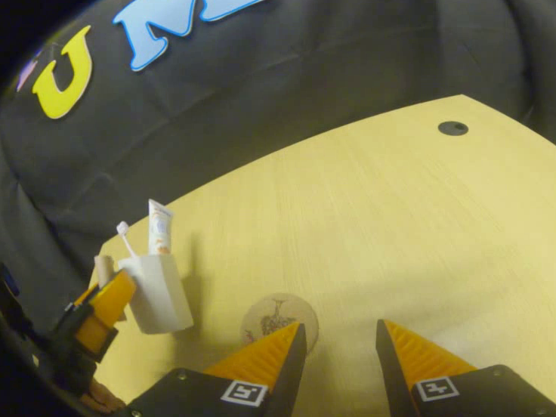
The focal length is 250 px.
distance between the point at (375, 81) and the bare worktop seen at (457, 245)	0.441 m.
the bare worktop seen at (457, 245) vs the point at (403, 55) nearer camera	The bare worktop seen at (457, 245).
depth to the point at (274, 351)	0.105 m.
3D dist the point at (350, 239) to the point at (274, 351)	0.150 m.
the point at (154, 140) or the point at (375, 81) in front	The point at (375, 81).
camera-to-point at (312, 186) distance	0.312 m.
